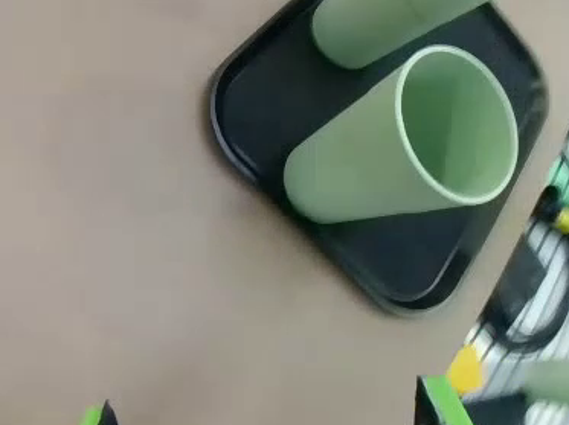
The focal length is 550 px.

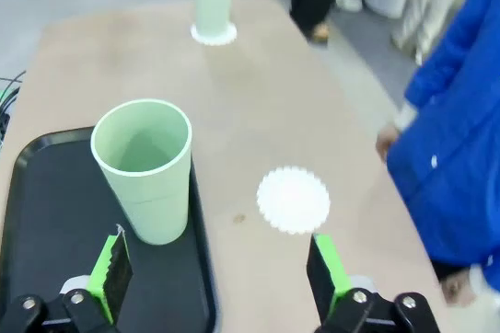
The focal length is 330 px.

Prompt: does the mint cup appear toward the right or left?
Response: left

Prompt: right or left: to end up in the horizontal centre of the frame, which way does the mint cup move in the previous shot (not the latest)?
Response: left

